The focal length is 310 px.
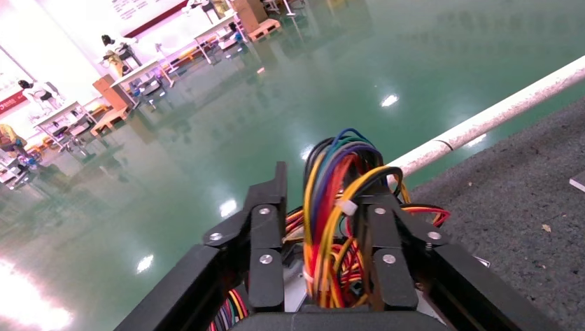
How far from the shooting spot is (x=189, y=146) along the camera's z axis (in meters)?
3.545

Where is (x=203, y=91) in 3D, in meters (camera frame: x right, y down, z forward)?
(-1.602, -1.333, 5.503)

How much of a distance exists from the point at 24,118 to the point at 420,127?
348.76 inches

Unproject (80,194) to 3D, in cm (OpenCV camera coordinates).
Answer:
(-277.8, 37.6, 398.2)

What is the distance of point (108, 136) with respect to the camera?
6.146m

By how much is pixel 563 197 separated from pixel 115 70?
8640 mm

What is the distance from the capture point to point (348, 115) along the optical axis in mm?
2479

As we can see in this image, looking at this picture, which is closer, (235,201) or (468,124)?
(468,124)

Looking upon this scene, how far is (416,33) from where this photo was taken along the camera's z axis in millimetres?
3237

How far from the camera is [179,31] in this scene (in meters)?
8.360

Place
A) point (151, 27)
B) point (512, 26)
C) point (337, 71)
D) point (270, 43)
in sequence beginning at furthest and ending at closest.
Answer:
point (151, 27), point (270, 43), point (337, 71), point (512, 26)

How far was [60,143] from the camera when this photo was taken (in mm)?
6943

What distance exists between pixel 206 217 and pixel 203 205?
0.181 metres

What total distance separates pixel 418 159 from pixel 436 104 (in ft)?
6.189

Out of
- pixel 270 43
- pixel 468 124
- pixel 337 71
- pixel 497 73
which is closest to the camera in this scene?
pixel 468 124

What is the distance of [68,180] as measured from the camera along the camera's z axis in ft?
15.726

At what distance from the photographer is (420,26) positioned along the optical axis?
3342 millimetres

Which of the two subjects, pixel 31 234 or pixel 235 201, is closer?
pixel 235 201

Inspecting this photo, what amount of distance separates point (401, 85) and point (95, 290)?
2.782 m

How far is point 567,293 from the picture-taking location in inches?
11.49

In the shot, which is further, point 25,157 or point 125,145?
point 25,157

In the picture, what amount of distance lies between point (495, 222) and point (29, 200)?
6.423 meters

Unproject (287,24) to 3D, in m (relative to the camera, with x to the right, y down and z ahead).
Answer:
(-0.102, -3.202, 6.952)
